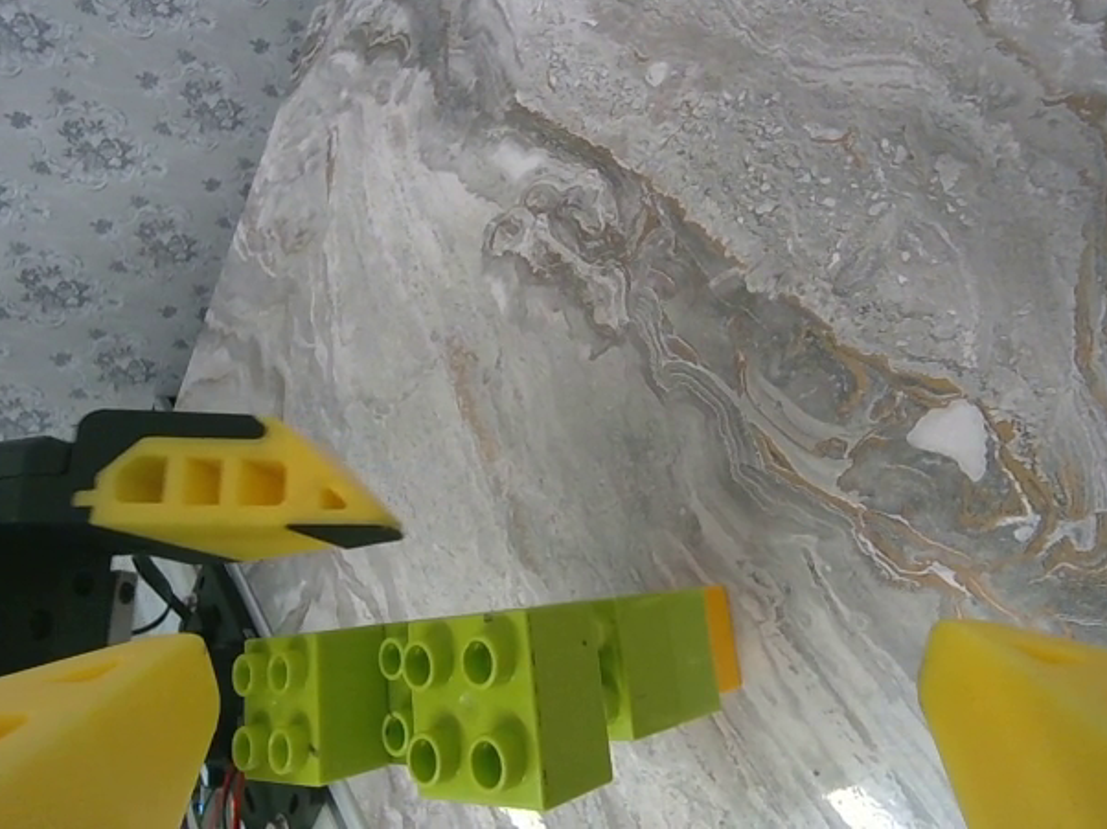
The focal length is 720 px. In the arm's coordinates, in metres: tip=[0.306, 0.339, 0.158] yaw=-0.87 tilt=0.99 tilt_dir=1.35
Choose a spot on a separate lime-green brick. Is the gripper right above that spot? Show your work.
Separate lime-green brick: at (313, 695)
Going straight down, the gripper lands at: (920, 619)
Gap right in the picture ≈ -0.087 m
Gap up in the picture ≈ -0.012 m
Picture right, in the arm's axes = (cos(yaw), sin(yaw)) = (cos(-0.87), sin(-0.87)) = (0.645, -0.764)
Picture up, in the arm's axes = (-sin(yaw), cos(yaw)) = (0.764, 0.645)
Move = gap right * picture right + gap up * picture up = -0.087 * (0.645, -0.764) + (-0.012) * (0.764, 0.645) = (-0.065, 0.059) m
Goal = tip + move = (0.306, 0.339) + (-0.065, 0.059) = (0.241, 0.398) m
Distance to move = sqrt((-0.065)^2 + 0.059^2) = 0.088 m
Lined up (within 0.02 m)? 0.088 >= 0.02, so no
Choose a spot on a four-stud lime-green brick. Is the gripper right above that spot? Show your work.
Four-stud lime-green brick: at (502, 708)
Going straight down, the gripper lands at: (920, 619)
Gap right in the picture ≈ -0.034 m
Gap up in the picture ≈ -0.011 m
Picture right, in the arm's axes = (cos(yaw), sin(yaw)) = (cos(-0.87), sin(-0.87)) = (0.645, -0.764)
Picture up, in the arm's axes = (-sin(yaw), cos(yaw)) = (0.764, 0.645)
Move = gap right * picture right + gap up * picture up = -0.034 * (0.645, -0.764) + (-0.011) * (0.764, 0.645) = (-0.030, 0.019) m
Goal = tip + move = (0.306, 0.339) + (-0.030, 0.019) = (0.276, 0.358) m
Distance to move = sqrt((-0.030)^2 + 0.019^2) = 0.036 m
Lined up (within 0.02 m)? 0.036 >= 0.02, so no
